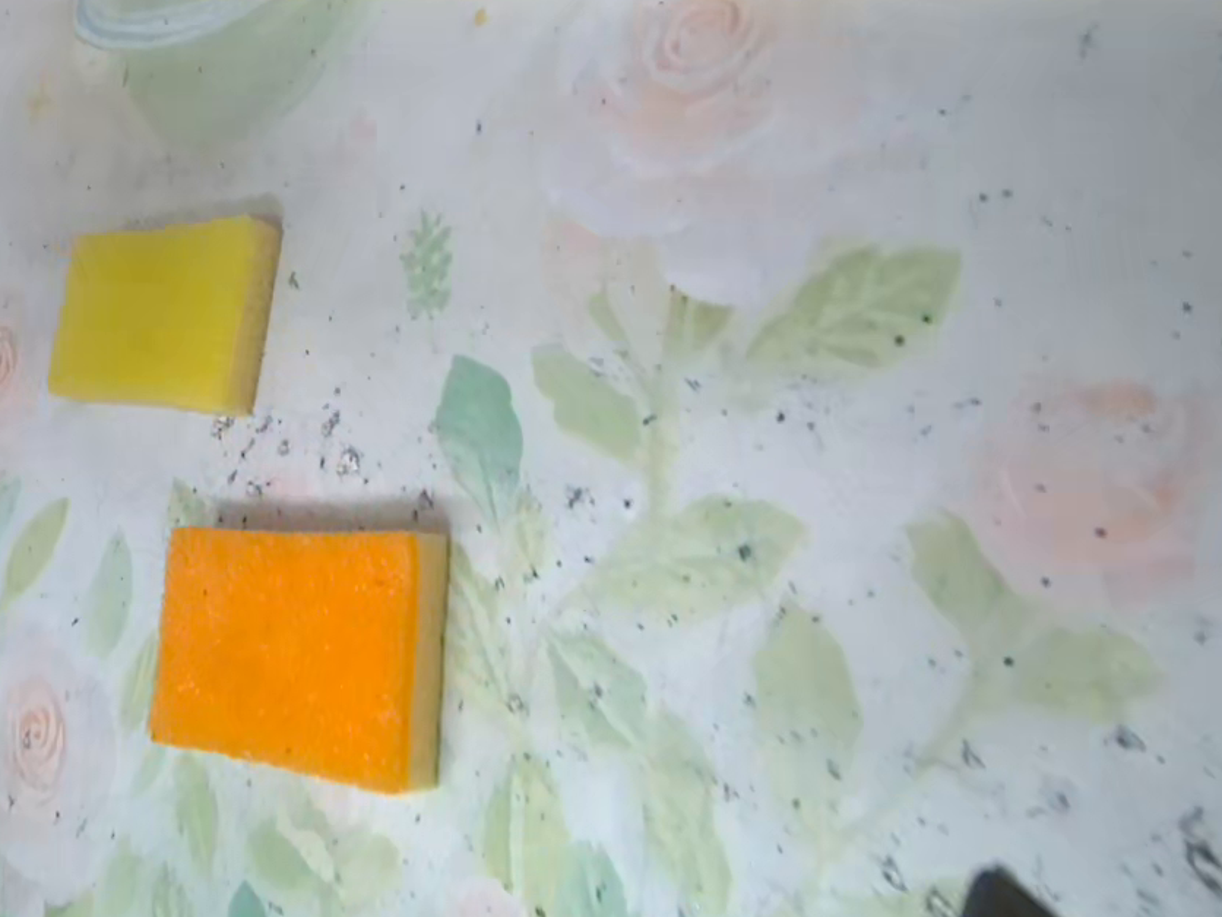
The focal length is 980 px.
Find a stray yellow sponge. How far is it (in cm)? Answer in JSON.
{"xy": [165, 296], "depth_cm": 38.9}
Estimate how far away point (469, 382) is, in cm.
31.5
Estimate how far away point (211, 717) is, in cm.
32.7
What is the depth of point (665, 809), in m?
0.251
